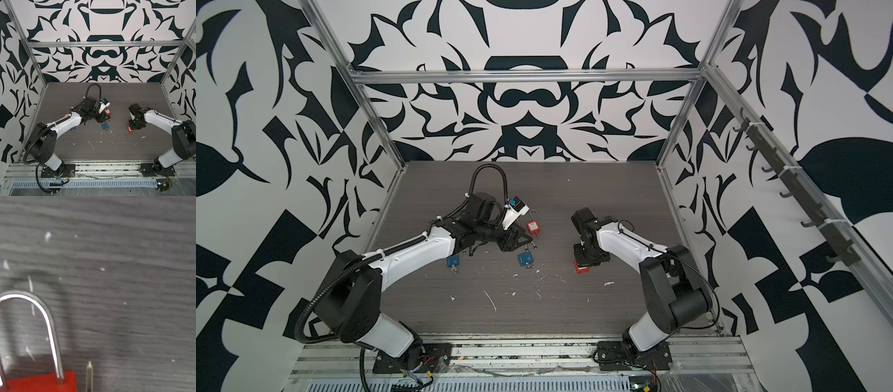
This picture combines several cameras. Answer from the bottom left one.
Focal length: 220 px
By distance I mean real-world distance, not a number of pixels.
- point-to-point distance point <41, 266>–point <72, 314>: 2.4 cm.
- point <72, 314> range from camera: 10.3 cm.
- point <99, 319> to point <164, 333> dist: 3.3 cm.
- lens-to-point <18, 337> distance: 10.2 cm.
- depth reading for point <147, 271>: 10.3 cm.
